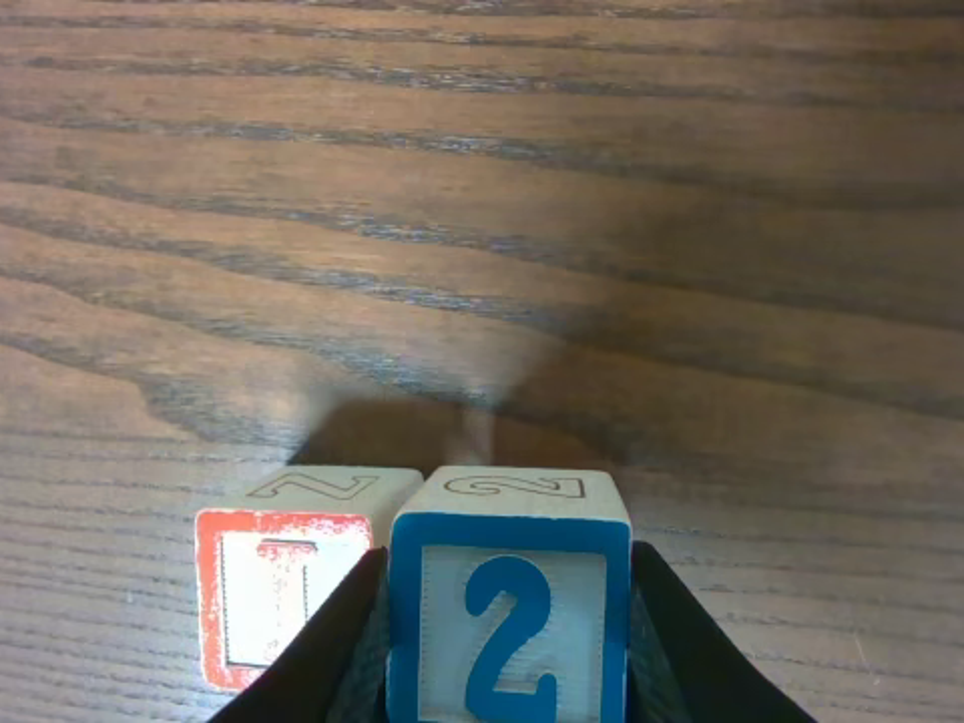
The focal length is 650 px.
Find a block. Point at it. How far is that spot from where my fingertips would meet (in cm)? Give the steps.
Where the fingertips would meet: at (494, 598), depth ~ 9.5 cm
Block: at (513, 535), depth ~ 7.8 cm
Ahead = object depth - fingertip depth = 7.8 - 9.5 = -1.7 cm
Right of the fingertips ~ 0.2 cm
Down from the fingertips ~ -1.4 cm
Distance = sqrt(ahead**2 + right**2 + down**2) = sqrt((-1.7)**2 + 0.2**2 + (-1.4)**2) = 2.2 cm
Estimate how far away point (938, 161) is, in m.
0.110
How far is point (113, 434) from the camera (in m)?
0.138
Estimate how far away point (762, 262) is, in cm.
11.5
